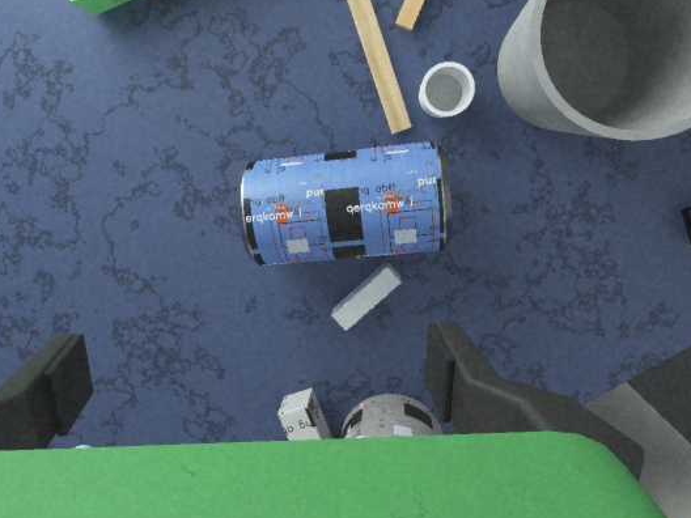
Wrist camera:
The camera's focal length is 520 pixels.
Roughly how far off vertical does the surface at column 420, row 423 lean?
0°
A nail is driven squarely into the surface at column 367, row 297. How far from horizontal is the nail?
89°
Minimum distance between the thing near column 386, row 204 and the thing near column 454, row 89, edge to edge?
0.015 meters
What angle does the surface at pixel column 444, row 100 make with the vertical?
90°
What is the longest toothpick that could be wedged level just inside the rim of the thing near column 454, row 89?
0.026 meters
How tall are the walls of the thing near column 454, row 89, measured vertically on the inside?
0.026 meters
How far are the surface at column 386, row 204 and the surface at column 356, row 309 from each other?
0.091 meters
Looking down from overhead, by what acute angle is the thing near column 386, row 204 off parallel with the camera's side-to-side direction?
6°
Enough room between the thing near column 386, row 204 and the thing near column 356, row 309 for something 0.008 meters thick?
Yes
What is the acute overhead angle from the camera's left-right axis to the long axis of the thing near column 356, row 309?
44°
